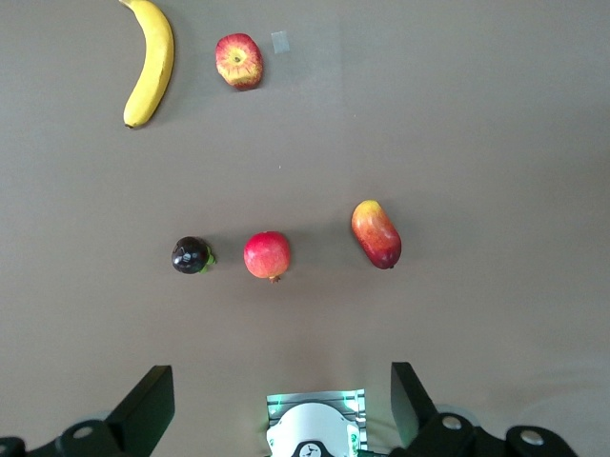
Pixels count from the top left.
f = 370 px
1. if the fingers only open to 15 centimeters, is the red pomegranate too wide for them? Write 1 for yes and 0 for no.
0
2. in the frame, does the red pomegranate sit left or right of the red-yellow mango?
Left.
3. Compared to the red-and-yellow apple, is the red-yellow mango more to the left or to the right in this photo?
Right.
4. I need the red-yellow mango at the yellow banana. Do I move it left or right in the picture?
Left.
